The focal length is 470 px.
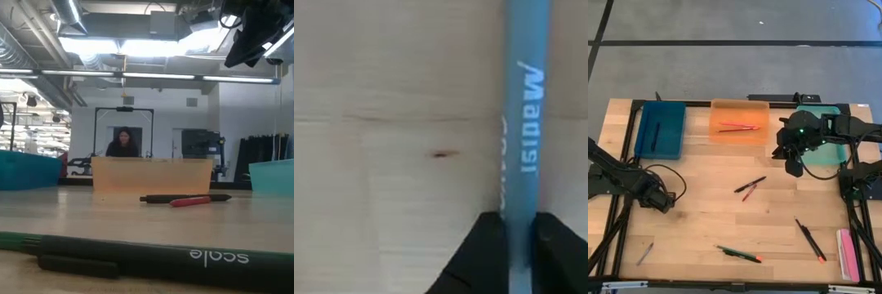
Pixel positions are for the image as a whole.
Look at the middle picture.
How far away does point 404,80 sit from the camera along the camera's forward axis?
9.2cm

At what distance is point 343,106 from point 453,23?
0.028 m

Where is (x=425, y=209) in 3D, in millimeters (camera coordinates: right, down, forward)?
(-3, 14, 104)

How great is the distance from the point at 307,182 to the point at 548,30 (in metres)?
0.061

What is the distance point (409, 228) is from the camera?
106mm

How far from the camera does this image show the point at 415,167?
0.328 feet

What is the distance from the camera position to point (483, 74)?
0.089 meters

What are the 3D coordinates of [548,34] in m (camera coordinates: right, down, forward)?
(0.020, -0.021, 0.084)

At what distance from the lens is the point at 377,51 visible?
0.298ft

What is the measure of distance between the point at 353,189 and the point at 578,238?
0.049m

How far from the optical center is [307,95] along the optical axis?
0.317 ft

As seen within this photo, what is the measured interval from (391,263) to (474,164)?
0.110 ft

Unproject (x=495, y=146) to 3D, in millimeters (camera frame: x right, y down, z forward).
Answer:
(11, 0, 95)

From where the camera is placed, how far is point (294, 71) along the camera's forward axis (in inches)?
3.74

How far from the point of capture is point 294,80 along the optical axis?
0.096m

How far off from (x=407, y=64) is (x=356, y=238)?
44 millimetres

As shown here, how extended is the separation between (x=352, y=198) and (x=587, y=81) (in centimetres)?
5.6

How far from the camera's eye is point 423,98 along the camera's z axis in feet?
0.306
